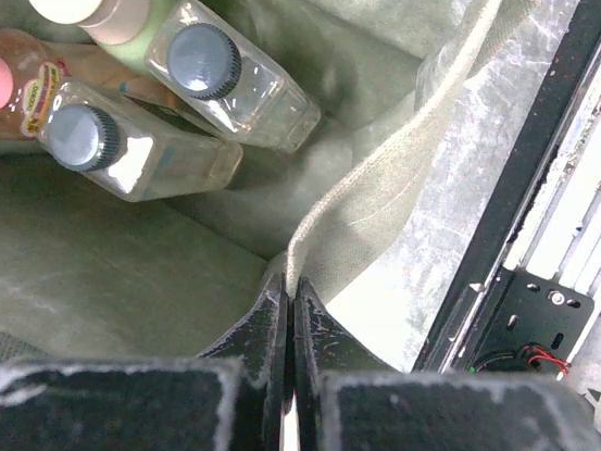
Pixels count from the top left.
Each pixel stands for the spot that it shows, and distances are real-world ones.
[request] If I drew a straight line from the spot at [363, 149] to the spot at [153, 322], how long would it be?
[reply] 20.1 cm
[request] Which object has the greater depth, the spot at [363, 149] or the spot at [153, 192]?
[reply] the spot at [363, 149]
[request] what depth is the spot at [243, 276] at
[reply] 34.4 cm
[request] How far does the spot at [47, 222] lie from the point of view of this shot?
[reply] 26.6 cm
